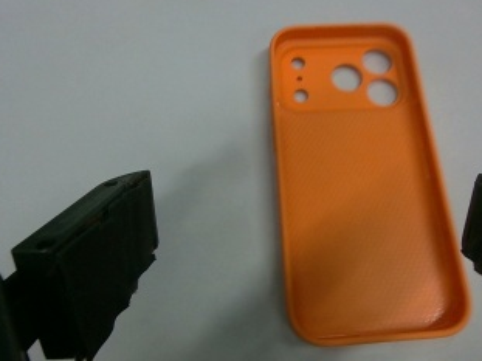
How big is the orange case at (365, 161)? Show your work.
Actual size ≈ 15.5 cm
Edge pixels: (354, 25), (381, 340)
Apparent size = sqrt((381 - 354)^2 + (340 - 25)^2) = 316 px
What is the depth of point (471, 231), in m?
0.087
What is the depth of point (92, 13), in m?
0.193
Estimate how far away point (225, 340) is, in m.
0.137
